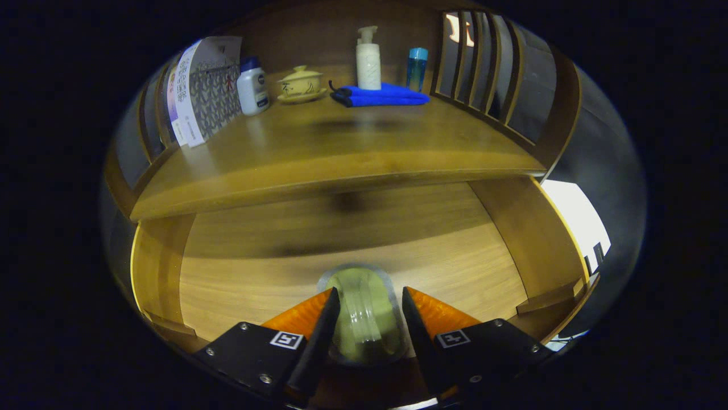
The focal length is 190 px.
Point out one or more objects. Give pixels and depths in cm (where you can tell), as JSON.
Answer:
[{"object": "folded blue cloth", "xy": [381, 95], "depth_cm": 21.3}, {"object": "saucer", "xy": [302, 98], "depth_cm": 22.7}, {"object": "dark cap", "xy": [249, 64]}, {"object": "printed card", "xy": [205, 90]}, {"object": "matching slatted rail", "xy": [489, 68]}, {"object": "blue translucent bottle", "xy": [417, 66]}]

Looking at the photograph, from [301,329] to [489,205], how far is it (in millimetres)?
282

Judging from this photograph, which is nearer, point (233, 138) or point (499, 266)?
point (233, 138)

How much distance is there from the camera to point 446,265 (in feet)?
0.615

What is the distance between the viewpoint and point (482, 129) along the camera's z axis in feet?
0.644

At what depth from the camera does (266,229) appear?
0.212m

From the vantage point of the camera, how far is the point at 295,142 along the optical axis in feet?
0.463

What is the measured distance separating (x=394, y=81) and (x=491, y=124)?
247 millimetres

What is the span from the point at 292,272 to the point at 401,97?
30.0cm

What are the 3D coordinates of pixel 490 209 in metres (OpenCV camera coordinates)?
(0.181, -0.005, 0.236)

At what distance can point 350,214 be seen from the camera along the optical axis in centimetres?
23.2

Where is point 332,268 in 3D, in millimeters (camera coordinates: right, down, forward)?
(-38, 66, 182)

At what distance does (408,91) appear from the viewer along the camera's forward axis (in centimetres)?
22.6

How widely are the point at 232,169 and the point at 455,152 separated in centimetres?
18.5

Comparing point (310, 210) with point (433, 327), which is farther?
point (310, 210)

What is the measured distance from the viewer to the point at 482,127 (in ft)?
0.667

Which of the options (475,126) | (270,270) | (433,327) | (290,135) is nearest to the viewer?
(433,327)

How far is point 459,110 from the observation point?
0.260 metres
